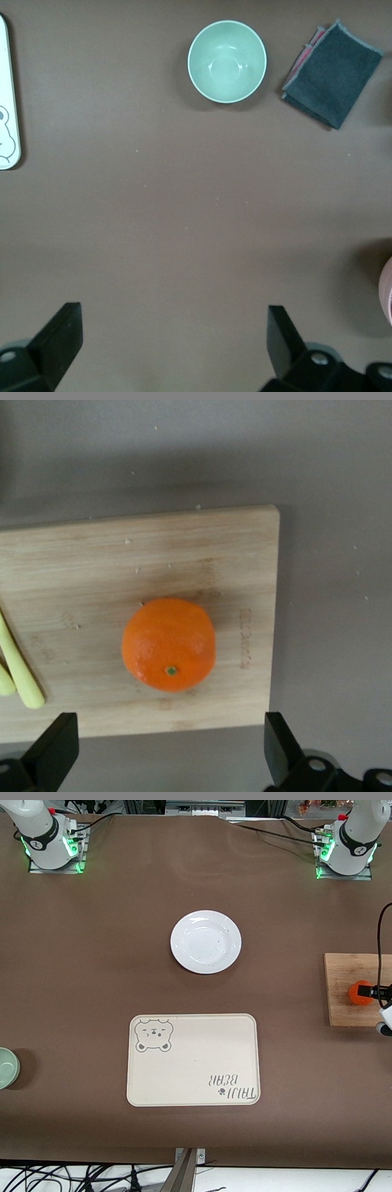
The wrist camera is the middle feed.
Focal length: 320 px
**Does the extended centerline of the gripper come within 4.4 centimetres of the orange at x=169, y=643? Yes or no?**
Yes

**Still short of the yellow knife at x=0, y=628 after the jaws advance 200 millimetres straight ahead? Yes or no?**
No

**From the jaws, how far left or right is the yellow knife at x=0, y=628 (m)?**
0.156 metres to the left

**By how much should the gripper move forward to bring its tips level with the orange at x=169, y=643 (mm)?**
61 millimetres

